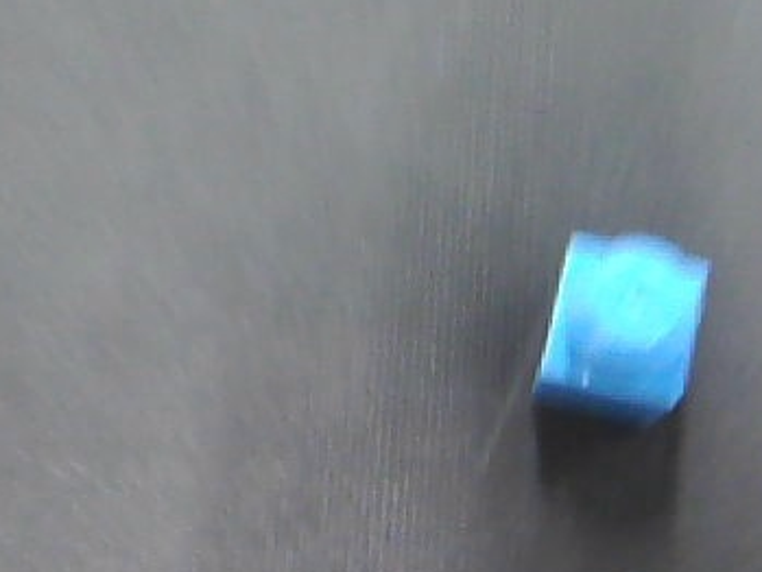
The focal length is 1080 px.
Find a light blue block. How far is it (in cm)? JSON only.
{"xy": [629, 300], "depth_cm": 23.5}
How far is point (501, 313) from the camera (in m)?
0.276
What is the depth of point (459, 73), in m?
0.285
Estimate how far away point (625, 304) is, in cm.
23.5
